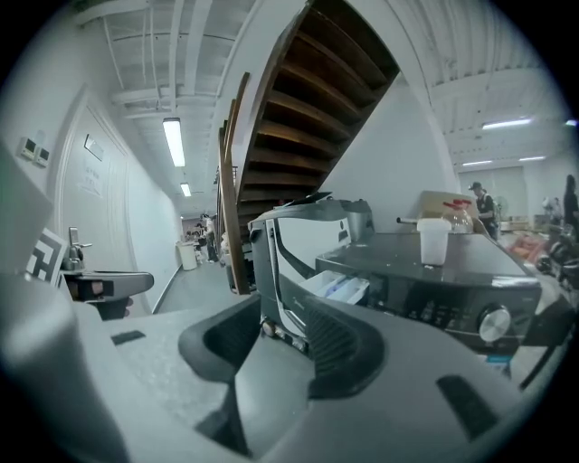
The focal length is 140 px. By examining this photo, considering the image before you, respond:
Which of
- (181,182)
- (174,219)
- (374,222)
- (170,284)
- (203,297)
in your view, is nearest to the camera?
(374,222)

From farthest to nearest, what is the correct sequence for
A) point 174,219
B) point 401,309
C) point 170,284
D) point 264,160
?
point 174,219 > point 170,284 > point 264,160 > point 401,309

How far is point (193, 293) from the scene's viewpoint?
205.7 centimetres

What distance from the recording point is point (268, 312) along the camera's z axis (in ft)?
3.249

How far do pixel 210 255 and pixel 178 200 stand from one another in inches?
71.67

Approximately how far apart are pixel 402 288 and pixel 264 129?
135.7 cm

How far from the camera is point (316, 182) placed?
1.950m

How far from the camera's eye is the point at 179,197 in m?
3.260

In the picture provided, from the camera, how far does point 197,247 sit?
3.578 metres

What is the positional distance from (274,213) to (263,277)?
467mm

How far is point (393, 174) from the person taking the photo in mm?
1206

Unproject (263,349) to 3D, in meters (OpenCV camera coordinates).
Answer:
(-0.166, 1.001, 0.945)

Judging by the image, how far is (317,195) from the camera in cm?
80.4

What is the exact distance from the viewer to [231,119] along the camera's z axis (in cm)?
112.6

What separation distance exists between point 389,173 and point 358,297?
63.14 inches

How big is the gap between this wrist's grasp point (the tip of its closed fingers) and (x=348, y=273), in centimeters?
31.7

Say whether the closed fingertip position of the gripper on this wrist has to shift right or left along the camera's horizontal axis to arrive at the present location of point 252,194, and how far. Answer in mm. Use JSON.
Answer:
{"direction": "left", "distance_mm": 373}

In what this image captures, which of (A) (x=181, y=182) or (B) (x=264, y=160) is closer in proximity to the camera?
(B) (x=264, y=160)

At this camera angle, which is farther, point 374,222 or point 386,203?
point 374,222

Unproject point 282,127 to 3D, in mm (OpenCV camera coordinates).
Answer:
(-5, -994, 1117)

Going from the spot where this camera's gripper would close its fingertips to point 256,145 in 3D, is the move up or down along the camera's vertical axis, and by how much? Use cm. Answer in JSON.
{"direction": "up", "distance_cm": 92.3}

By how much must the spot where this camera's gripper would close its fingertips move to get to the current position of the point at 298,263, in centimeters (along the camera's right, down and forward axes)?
(9.3, 11.9, 62.3)

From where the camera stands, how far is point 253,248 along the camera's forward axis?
102.0 cm

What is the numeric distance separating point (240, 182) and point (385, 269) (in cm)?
141.7

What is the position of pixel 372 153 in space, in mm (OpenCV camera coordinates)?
(1043, -925, 1303)

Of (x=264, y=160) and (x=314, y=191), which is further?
(x=314, y=191)

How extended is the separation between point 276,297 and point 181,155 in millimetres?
2224
